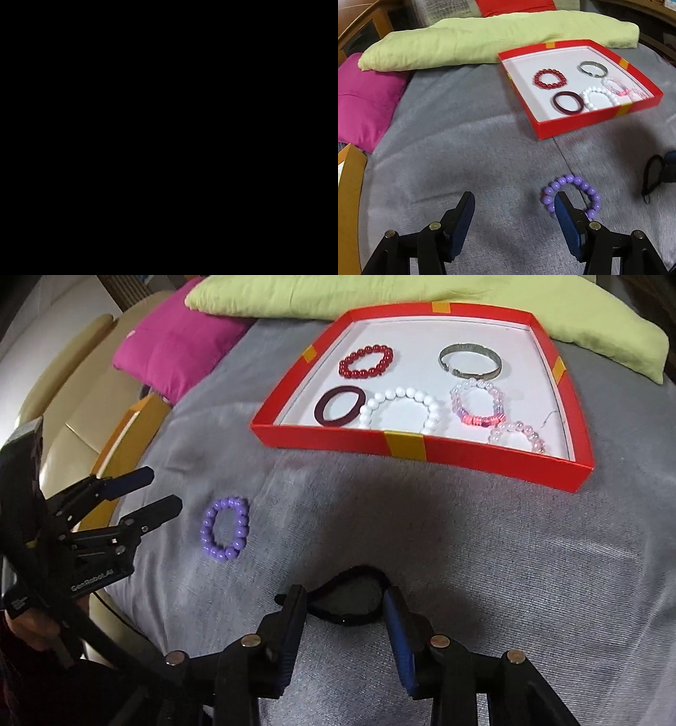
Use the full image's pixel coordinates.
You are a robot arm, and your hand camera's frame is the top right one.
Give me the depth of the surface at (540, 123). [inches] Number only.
7.1
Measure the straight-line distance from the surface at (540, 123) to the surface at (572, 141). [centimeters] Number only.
5.1
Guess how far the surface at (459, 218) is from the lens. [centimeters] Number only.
8.1
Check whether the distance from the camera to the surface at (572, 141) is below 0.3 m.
Yes
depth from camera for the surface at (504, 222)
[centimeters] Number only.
14.7
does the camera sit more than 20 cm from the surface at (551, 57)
Yes
